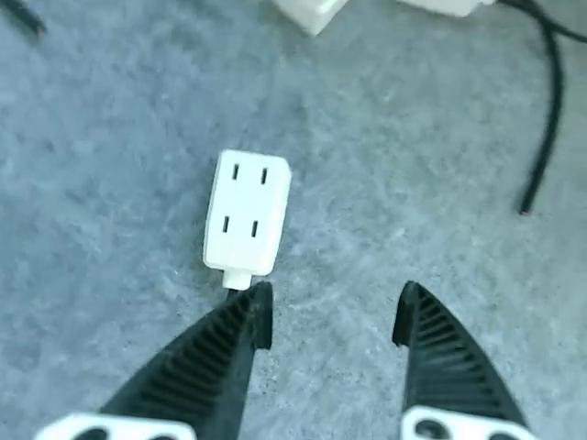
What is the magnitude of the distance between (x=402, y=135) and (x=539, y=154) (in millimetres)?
81

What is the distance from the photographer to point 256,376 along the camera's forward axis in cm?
18.4

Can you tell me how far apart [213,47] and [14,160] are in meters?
0.098

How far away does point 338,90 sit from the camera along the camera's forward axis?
20.4cm

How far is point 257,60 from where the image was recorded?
19.6cm

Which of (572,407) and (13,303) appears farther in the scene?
(572,407)

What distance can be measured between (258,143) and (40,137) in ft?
0.298

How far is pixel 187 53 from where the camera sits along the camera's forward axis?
0.621 ft

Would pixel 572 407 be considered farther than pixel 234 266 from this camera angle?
Yes

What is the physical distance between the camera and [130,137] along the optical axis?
0.181m

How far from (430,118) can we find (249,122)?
9.3 centimetres

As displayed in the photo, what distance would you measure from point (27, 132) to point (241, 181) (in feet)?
0.304

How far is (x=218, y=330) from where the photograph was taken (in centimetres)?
10.2

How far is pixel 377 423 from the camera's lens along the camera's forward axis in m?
0.193

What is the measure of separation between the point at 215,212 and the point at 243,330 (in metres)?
0.073

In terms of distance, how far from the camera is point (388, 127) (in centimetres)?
20.8

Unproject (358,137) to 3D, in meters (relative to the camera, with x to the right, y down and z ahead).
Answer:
(0.026, -0.041, 0.204)

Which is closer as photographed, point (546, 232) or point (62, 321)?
point (62, 321)

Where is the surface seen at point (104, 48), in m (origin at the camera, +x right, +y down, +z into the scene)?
(-0.088, -0.075, 0.182)

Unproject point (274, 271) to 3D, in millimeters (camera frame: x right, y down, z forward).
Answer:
(-14, 24, 189)

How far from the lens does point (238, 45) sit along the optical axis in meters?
0.195
